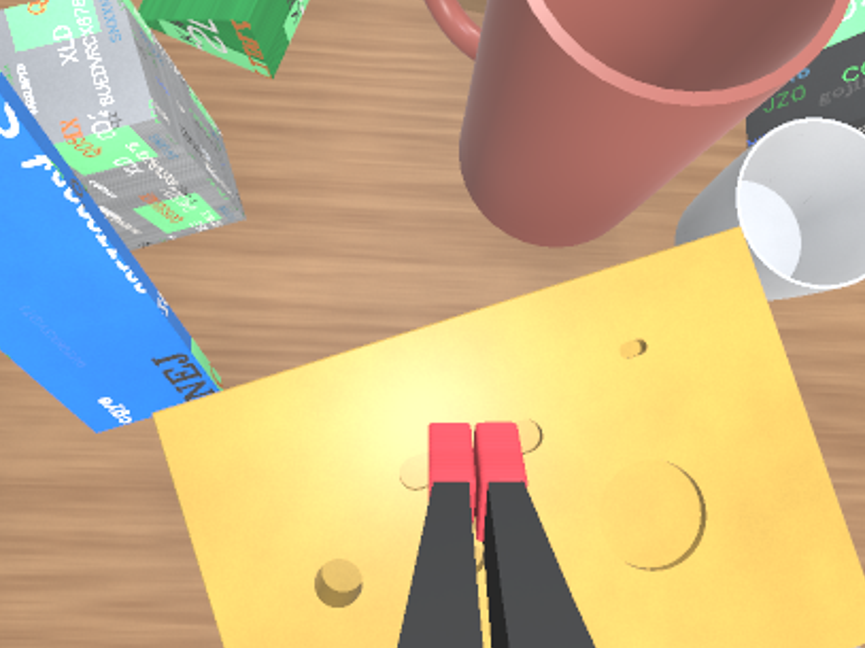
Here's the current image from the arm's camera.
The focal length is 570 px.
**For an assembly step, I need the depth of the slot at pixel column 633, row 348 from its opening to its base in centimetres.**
0.4 cm.

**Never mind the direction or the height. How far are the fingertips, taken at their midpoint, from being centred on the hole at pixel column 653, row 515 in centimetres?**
5.7 cm.

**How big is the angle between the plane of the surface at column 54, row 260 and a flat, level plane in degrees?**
54 degrees.

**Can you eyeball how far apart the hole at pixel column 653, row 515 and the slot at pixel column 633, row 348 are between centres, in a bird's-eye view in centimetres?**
4.7 cm.

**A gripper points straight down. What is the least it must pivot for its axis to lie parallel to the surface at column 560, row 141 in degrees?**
0 degrees.

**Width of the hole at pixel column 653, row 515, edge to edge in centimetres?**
3.1 cm.

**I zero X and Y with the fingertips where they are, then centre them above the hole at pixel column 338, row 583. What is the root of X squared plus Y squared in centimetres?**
5.0 cm.

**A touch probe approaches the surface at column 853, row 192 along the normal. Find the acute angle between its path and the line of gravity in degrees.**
87 degrees.

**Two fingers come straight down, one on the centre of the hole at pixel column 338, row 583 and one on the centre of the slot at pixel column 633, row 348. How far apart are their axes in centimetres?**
10.5 cm.

